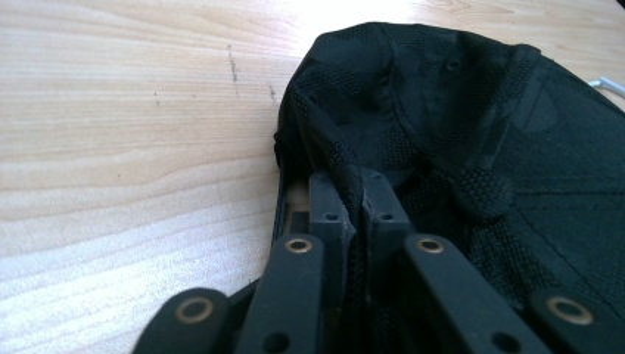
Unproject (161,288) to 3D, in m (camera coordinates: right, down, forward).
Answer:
(-0.060, 0.044, 0.127)

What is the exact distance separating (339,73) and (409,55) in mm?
41

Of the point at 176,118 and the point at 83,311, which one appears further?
the point at 176,118

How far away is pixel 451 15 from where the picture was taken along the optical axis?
31.2cm

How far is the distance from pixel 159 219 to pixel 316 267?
10.0 cm

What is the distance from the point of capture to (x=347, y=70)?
5.29 inches

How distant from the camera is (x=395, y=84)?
146 millimetres

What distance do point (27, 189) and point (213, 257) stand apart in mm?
78

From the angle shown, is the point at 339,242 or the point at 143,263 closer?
the point at 339,242

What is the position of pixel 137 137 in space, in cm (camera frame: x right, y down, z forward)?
(-8.4, -1.9, 15.2)

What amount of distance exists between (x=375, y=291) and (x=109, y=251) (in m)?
0.107

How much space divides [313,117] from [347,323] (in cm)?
7.2

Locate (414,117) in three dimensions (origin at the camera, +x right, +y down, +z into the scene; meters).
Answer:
(0.045, -0.026, 0.141)

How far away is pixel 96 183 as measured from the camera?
0.137 meters

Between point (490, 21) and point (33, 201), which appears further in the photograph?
point (490, 21)

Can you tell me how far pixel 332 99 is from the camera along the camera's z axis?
133mm

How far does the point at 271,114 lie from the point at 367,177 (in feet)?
0.322

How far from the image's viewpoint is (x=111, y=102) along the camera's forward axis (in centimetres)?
15.6

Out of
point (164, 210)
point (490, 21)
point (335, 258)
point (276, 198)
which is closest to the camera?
point (335, 258)

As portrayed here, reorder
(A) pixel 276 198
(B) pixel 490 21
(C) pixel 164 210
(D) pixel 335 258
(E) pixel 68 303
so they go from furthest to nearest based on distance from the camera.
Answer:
1. (B) pixel 490 21
2. (A) pixel 276 198
3. (C) pixel 164 210
4. (E) pixel 68 303
5. (D) pixel 335 258

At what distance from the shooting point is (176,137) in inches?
6.25

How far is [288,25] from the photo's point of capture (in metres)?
0.225

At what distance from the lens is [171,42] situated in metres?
0.186
